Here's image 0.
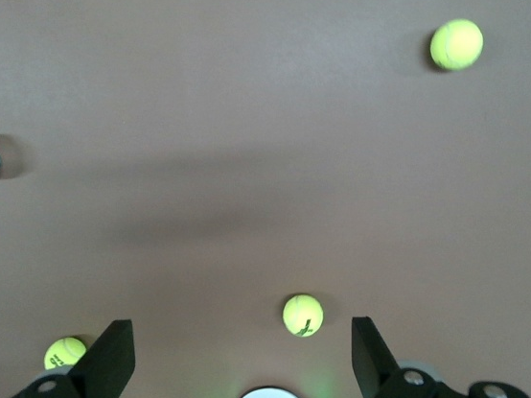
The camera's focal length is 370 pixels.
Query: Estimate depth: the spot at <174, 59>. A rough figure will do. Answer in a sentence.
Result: The depth is 22 in.
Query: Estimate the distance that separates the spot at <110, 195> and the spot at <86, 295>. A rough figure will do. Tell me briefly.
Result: About 8 in.
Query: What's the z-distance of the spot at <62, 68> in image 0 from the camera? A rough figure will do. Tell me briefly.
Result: Close to 23 in.
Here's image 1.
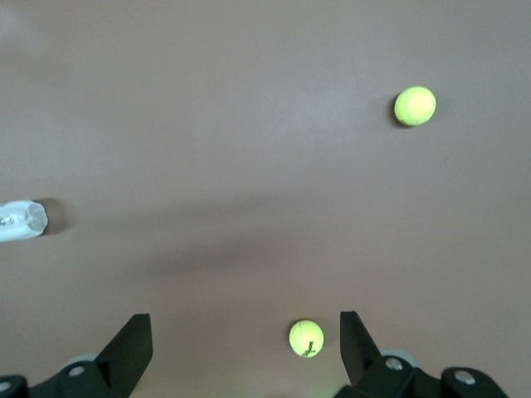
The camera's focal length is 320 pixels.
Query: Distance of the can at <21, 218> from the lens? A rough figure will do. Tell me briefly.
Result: Roughly 23 in.
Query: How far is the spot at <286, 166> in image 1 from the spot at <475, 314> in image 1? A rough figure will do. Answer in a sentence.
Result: It's about 20 in.
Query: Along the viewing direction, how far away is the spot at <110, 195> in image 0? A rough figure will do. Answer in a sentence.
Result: It's 25 in away.
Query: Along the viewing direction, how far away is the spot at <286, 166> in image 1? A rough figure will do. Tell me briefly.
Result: About 25 in.
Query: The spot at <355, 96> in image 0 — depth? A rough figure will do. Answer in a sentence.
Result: It's 23 in away.
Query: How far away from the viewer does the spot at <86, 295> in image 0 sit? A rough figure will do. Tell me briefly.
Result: About 27 in from the camera.
